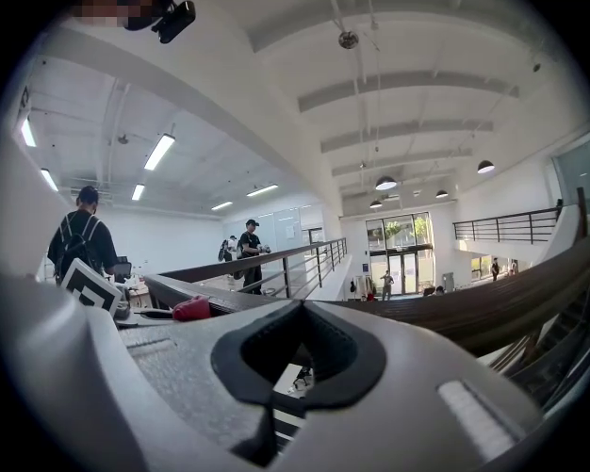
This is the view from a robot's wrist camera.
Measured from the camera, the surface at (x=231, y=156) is 3.5 meters away.
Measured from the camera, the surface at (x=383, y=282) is 6.4 meters away.
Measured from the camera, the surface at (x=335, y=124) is 2.8 meters away.
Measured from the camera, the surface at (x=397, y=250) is 6.0 meters away.
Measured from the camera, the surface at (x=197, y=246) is 5.2 meters away.
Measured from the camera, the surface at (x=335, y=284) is 3.1 meters away.
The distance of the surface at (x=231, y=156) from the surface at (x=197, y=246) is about 3.9 meters.
